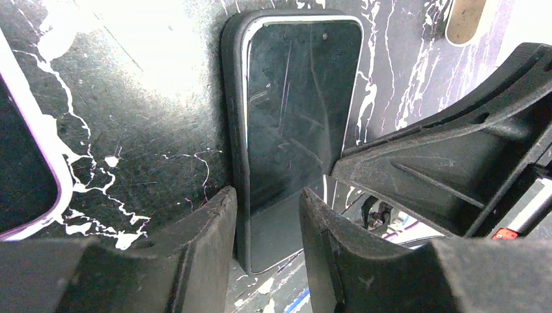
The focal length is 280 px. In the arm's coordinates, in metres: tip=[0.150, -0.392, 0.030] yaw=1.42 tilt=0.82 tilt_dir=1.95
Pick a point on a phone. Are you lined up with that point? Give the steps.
Phone: pixel (292, 48)
Where the gripper would land if it went straight down: (266, 192)
Gap right in the image ≈ 0.011 m
Gap up in the image ≈ 0.072 m
Image right, in the arm's axes = (cos(yaw), sin(yaw)) = (cos(1.42), sin(1.42)) = (0.150, 0.989)
Image up, in the arm's axes = (-sin(yaw), cos(yaw)) = (-0.989, 0.150)
Move = gap right × image right + gap up × image up = 0.011 × (0.150, 0.989) + 0.072 × (-0.989, 0.150) = (-0.070, 0.022) m
New position = tip + move = (0.150, -0.392) + (-0.070, 0.022) = (0.080, -0.370) m
Distance to move = √((-0.070)² + 0.022²) = 0.073 m
Lined up (within 0.02 m)? 0.073 ≥ 0.02, so no
